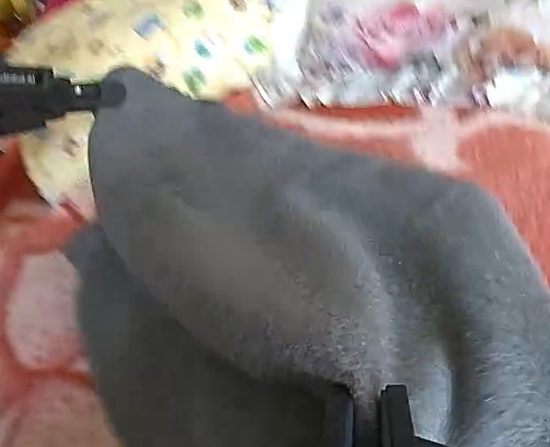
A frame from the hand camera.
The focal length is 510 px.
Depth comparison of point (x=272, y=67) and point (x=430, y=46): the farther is point (x=272, y=67).
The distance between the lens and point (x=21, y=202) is 25.8 inches.
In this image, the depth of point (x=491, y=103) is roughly 14.8 inches.
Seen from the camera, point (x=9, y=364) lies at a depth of 15.8 inches.
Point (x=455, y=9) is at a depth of 16.2 inches.
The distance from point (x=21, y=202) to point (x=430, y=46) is 22.0 inches.
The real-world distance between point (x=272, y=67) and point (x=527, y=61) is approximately 11.2 inches.
